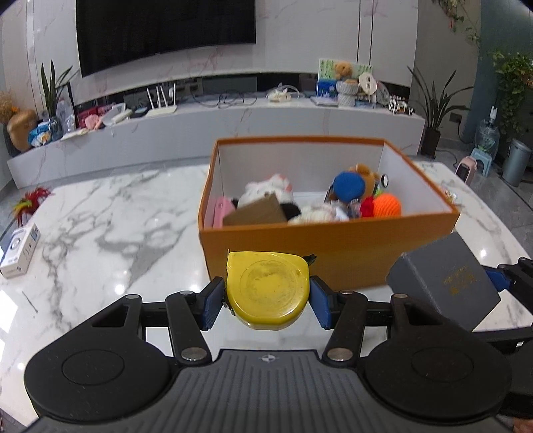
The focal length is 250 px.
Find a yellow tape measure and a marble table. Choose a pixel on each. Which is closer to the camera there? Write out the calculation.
Yellow tape measure: at (268, 293), depth ≈ 12.0 cm
Marble table: at (110, 213), depth ≈ 41.8 cm
Comparison: 12.0 < 41.8
Closer to the camera: yellow tape measure
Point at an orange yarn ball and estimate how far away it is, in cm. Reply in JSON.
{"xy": [386, 207], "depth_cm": 26.3}
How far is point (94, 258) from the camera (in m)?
0.327
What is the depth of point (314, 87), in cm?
154.5
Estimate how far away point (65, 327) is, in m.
0.227
